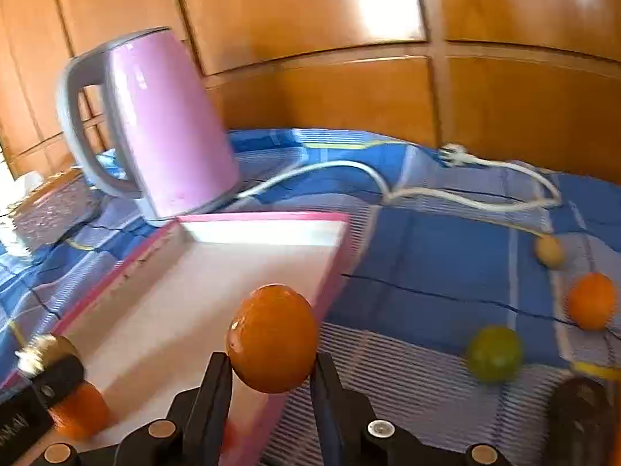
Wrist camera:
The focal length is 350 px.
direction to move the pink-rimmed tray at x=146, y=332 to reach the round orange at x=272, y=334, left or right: right
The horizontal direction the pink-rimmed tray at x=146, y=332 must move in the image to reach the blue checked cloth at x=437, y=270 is right.
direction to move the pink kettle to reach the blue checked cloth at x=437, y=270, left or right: right
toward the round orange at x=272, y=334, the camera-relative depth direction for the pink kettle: closer
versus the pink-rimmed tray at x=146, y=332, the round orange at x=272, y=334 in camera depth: closer
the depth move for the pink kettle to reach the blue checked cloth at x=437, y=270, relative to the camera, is closer
